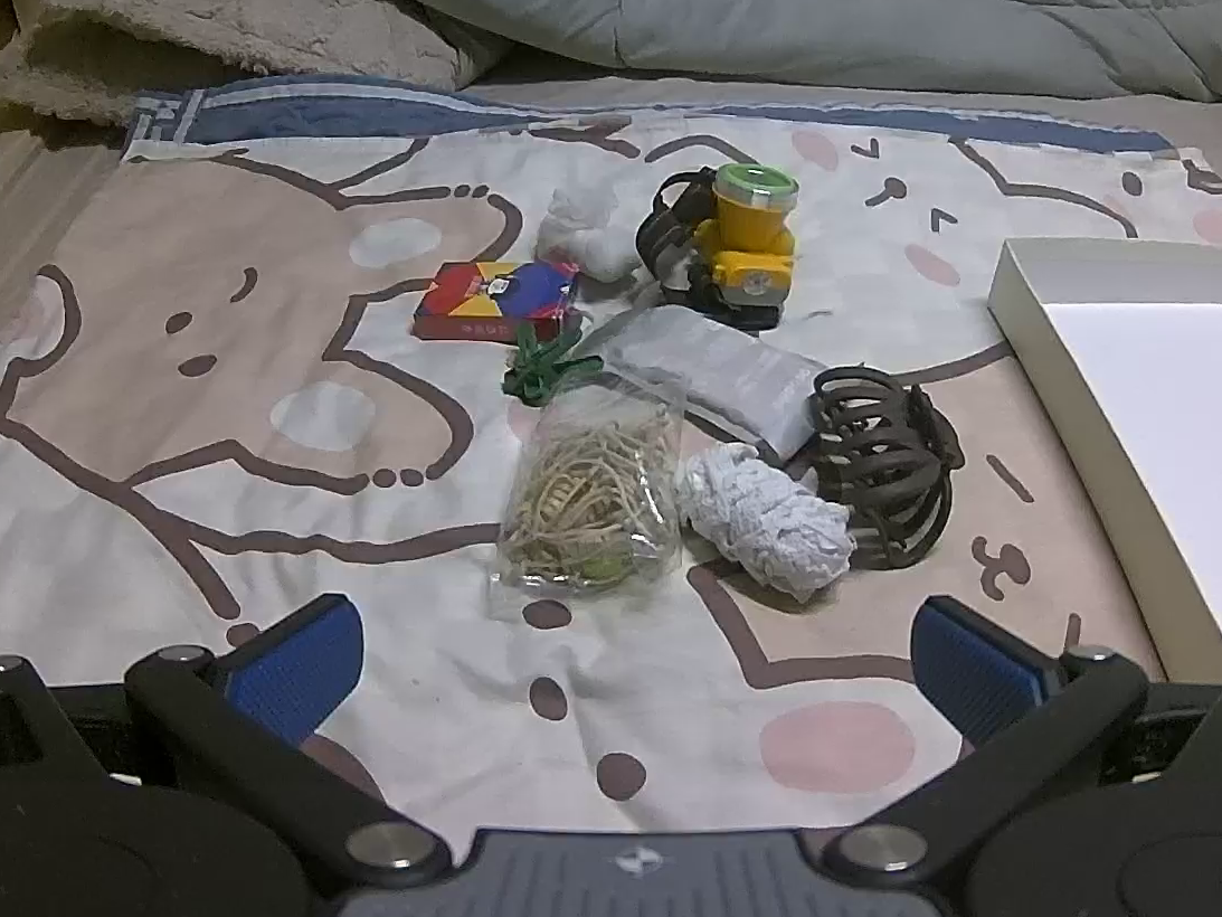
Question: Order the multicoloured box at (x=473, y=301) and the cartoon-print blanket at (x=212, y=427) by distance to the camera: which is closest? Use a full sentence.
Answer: Of the multicoloured box at (x=473, y=301) and the cartoon-print blanket at (x=212, y=427), the one in front from the camera's view is the cartoon-print blanket.

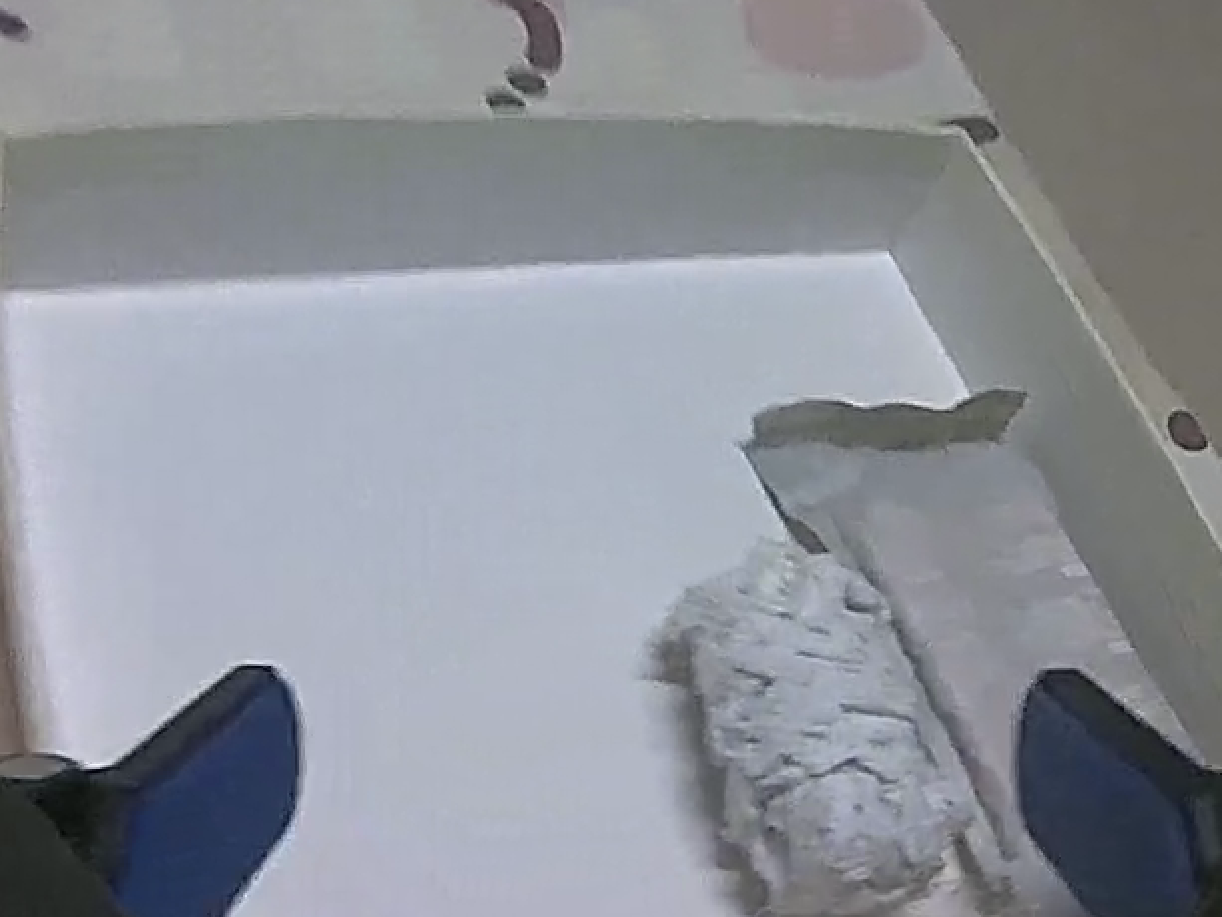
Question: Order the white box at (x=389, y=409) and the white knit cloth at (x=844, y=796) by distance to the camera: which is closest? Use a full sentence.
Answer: Of the white box at (x=389, y=409) and the white knit cloth at (x=844, y=796), the one in front from the camera's view is the white knit cloth.

